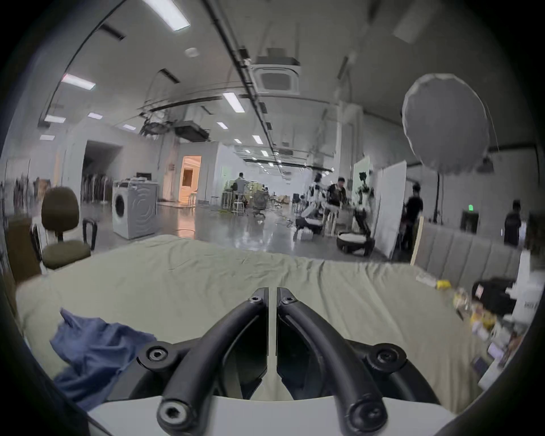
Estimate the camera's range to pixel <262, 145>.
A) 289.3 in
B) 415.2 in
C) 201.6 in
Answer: A)
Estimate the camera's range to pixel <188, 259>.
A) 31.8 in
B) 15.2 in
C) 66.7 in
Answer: A)
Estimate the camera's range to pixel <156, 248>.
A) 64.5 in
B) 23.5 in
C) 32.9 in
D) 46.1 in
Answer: C)
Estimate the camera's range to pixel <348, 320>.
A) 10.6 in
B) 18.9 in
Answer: B)
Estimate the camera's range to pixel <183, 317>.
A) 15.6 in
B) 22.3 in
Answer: A)
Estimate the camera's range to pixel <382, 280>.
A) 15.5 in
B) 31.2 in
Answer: B)
